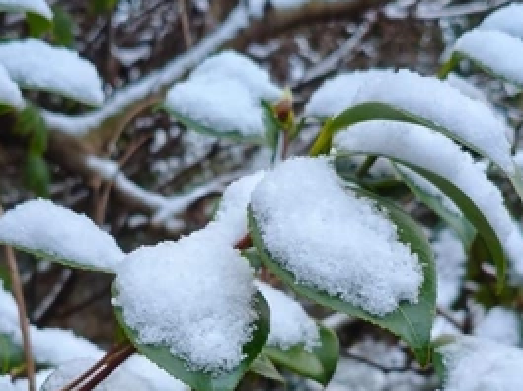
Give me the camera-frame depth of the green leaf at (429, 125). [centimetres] ~46.3 centimetres
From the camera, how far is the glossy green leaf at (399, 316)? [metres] ~0.443 metres
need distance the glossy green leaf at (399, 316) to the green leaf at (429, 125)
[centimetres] ~7.8 centimetres
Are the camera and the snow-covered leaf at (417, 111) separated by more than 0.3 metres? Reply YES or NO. YES
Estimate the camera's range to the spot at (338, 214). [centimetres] ~44.8 centimetres
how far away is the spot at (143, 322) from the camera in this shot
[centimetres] ~44.2 centimetres
